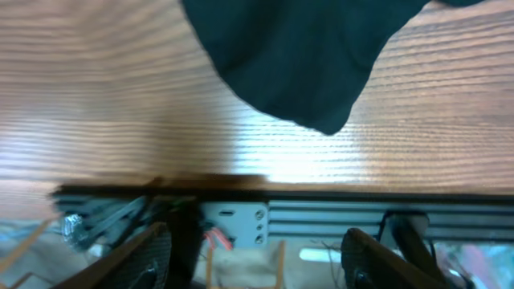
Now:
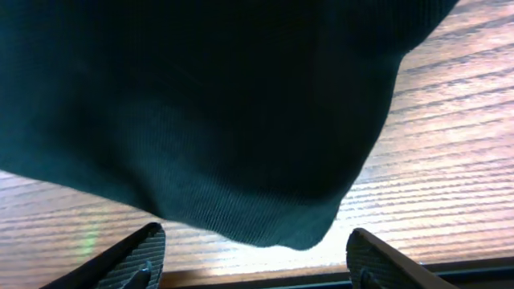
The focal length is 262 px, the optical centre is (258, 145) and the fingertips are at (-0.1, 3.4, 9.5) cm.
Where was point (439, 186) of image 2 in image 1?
[395, 131]
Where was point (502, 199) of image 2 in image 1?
[426, 144]
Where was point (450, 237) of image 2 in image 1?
[404, 169]
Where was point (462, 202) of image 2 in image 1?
[407, 144]
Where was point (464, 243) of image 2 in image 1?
[412, 177]
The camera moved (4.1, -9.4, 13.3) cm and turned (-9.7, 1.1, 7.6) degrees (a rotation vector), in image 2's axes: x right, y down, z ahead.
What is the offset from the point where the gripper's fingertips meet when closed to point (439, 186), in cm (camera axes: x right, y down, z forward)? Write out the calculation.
In image 1: (395, 131)
Lens distortion: small
With the camera's turn undone = (395, 131) rotated by (9.7, -1.1, -7.6) degrees = (387, 68)
Disparity in y = 68 - 186 = -118 px
Pixels from centre = 68 - 145 = -77 px
Depth = (focal length * move down - pixels from centre * move ahead) / disparity = (262 * (-9.4) - (-77) * 13.3) / (-118) = (-2462.8 - (-1024.1)) / (-118) = -1438.7 / (-118) = 12.2 cm
Right of the camera: about 8.6 cm
Down from the camera: about 2.0 cm
Offset = (right, down, depth) - fingertips = (8.6, 2.0, 12.2) - (-0.1, 3.4, 9.5) = (8.7, -1.4, 2.7) cm
Between the fingers? no
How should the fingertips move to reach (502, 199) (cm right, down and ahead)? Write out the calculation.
In image 1: (426, 144)
Lens distortion: small
With the camera's turn undone = (426, 144) rotated by (9.7, -1.1, -7.6) degrees = (418, 77)
Disparity in y = 77 - 199 = -122 px
Pixels from centre = 77 - 145 = -68 px
Depth = (focal length * move down - pixels from centre * move ahead) / disparity = (262 * (-9.4) - (-68) * 13.3) / (-122) = (-2462.8 - (-904.4)) / (-122) = -1558.4 / (-122) = 12.8 cm
Right of the camera: about 12.1 cm
Down from the camera: about 2.7 cm
Offset = (right, down, depth) - fingertips = (12.1, 2.7, 12.8) - (-0.1, 3.4, 9.5) = (12.2, -0.7, 3.3) cm
Between the fingers? no
